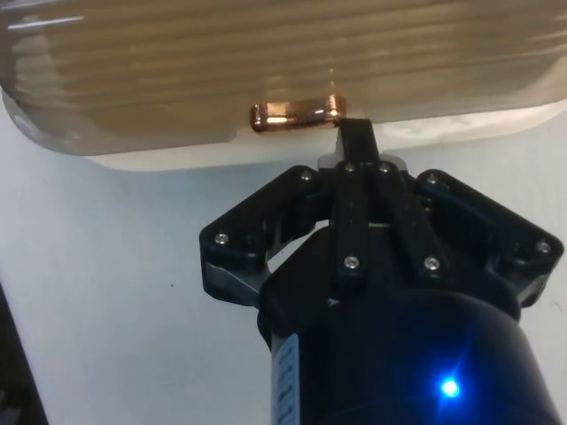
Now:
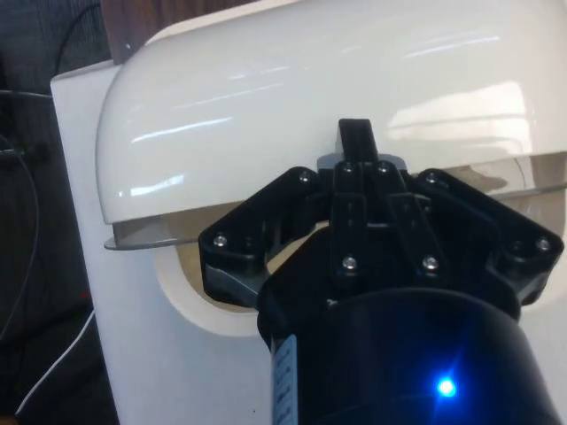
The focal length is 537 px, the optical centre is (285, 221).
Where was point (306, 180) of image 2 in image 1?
moved
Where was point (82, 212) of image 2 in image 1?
out of view
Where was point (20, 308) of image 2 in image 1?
out of view
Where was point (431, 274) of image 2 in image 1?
moved
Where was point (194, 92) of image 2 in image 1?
out of view
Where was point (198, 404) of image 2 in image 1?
[103, 278]
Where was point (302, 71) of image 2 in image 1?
out of view
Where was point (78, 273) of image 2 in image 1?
out of view
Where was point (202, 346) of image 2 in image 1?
[106, 210]
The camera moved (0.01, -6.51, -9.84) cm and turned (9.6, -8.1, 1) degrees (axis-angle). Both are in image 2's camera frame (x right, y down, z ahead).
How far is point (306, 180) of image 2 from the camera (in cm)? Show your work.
Same point in image 1: it moved, so can't triangulate
Depth ≈ 18.1 cm
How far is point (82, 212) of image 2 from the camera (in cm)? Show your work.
Same point in image 1: out of view, so can't triangulate
Depth ≈ 62.3 cm
